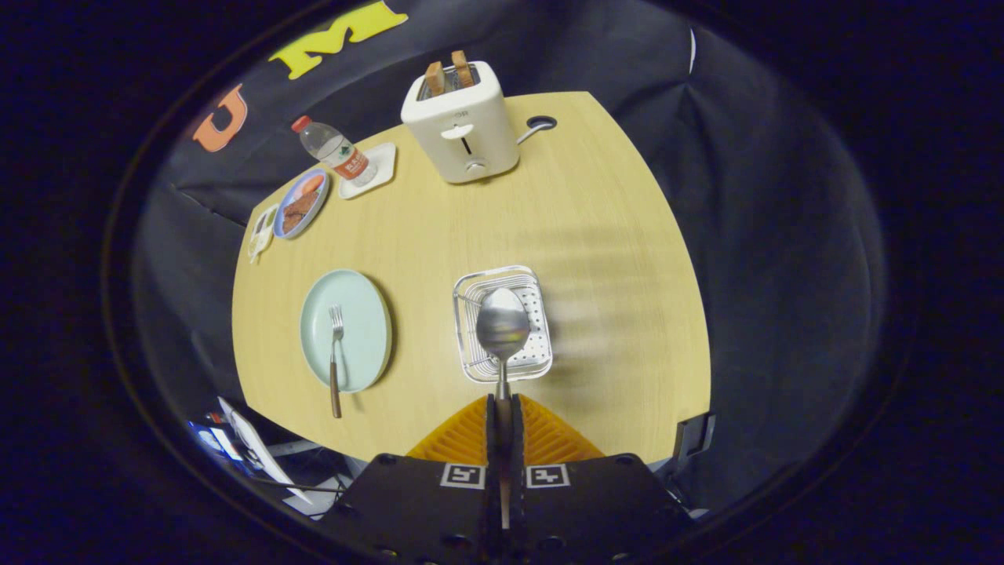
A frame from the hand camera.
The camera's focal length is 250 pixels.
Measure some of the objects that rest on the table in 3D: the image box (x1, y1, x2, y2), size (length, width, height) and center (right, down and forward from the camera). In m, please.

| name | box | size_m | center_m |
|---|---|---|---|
| light green plate | [300, 269, 391, 392] | [0.215, 0.206, 0.022] | [-0.258, 0.086, 0.333] |

